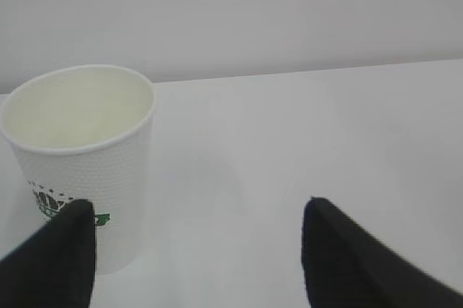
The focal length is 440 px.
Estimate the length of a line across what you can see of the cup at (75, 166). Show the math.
Physical size ≈ 7.1 cm
Endpoints: (18, 161), (146, 174)
Size in the image = √((146 − 18)² + (174 − 161)²) = 129 px
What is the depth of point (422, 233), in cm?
31.6
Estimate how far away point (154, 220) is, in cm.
32.7
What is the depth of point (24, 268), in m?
0.082
